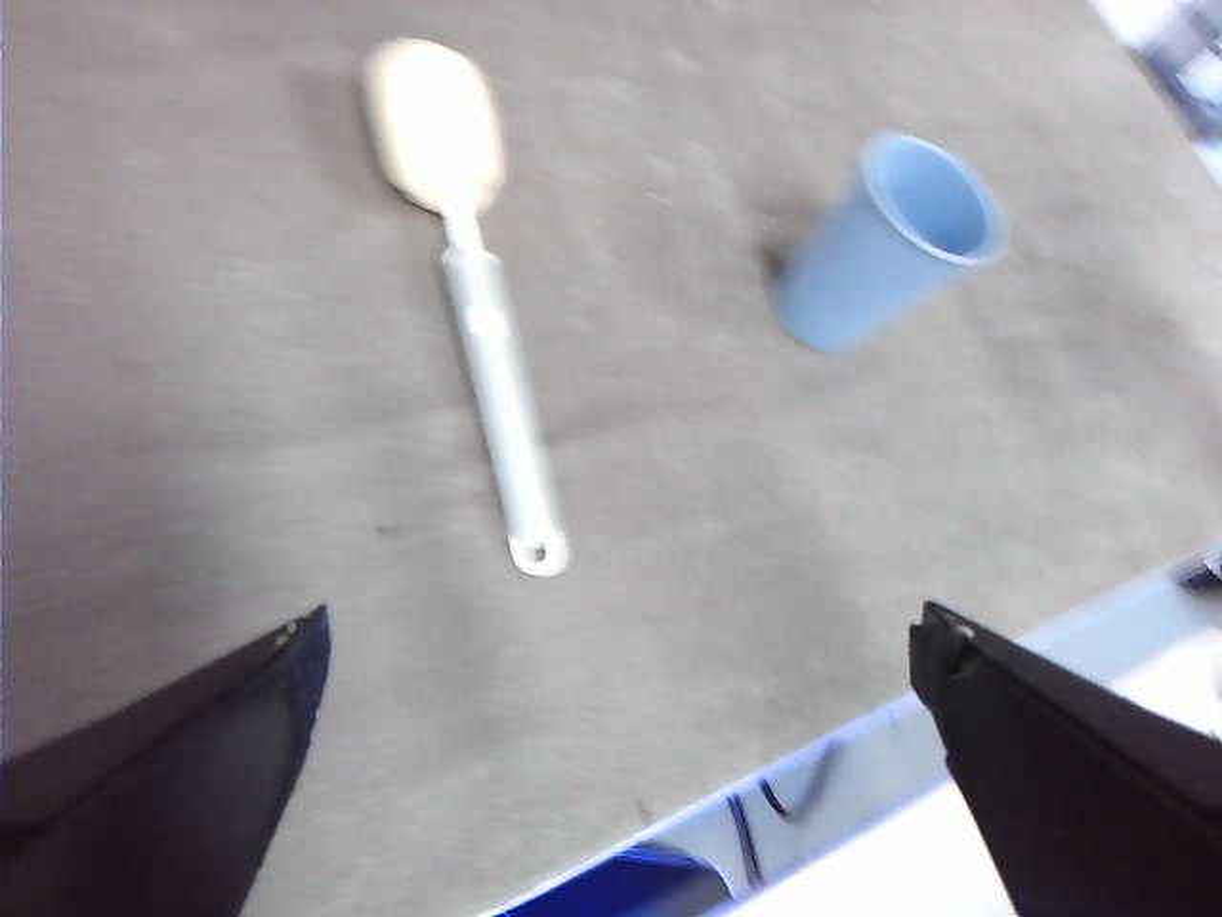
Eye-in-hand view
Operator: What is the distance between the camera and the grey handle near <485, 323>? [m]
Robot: 0.406 m
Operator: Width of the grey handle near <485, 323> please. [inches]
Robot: 1.1 in
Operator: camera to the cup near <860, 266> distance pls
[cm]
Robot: 45.2 cm
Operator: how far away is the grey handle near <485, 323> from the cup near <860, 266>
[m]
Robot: 0.196 m
